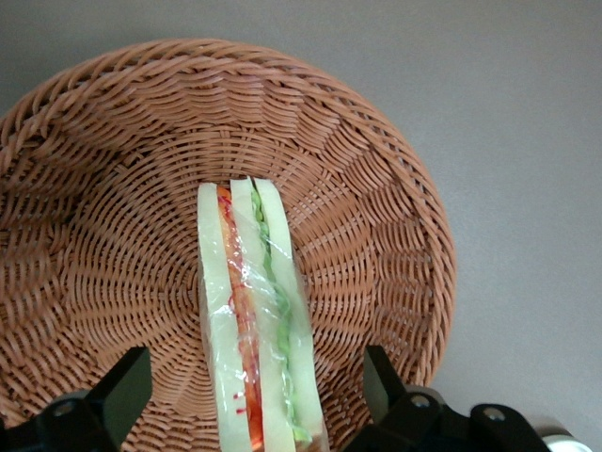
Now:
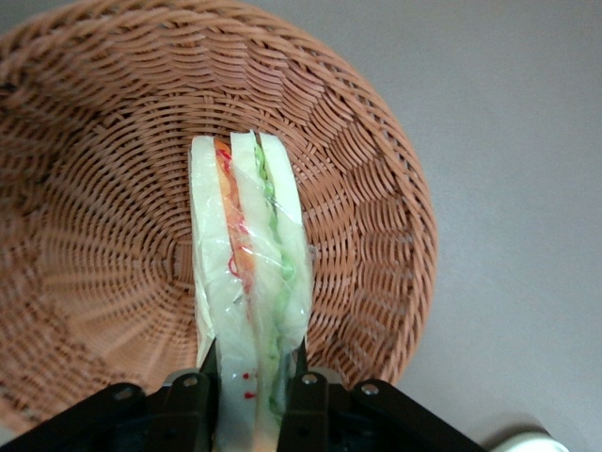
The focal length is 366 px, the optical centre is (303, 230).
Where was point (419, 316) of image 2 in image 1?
[441, 333]
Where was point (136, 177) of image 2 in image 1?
[158, 213]
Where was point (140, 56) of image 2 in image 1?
[160, 99]
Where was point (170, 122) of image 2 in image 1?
[189, 158]
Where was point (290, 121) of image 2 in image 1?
[304, 150]
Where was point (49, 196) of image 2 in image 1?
[74, 235]
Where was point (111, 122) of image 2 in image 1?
[132, 161]
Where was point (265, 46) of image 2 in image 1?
[282, 85]
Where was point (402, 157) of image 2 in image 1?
[417, 182]
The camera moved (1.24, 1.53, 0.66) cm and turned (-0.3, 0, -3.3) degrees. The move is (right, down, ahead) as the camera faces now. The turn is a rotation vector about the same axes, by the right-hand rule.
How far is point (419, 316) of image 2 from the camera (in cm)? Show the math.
Match in image 1: (441, 333)
Lens distortion: small
Corrected for the turn = (441, 333) rotated by (0.3, 0, 3.3) degrees = (435, 339)
Shift in y = 339 - 316 = 23 px
Pixels from centre = 339 - 230 = 109 px
Depth = (focal length * move down - pixels from centre * move ahead) / shift = (366 * 1.53 - 109 * 0.66) / 23 = (559.98 - 71.94) / 23 = 488.04 / 23 = 21.2 cm
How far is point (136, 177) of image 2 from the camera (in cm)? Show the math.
Match in image 1: (158, 213)
Lens distortion: small
Corrected for the turn = (158, 213) rotated by (0.3, 0, 3.3) degrees = (159, 203)
Shift in y = 203 - 177 = 26 px
Pixels from centre = 203 - 230 = -27 px
Depth = (focal length * move down - pixels from centre * move ahead) / shift = (366 * 1.53 - (-27) * 0.66) / 26 = (559.98 - (-17.82)) / 26 = 577.8 / 26 = 22.2 cm
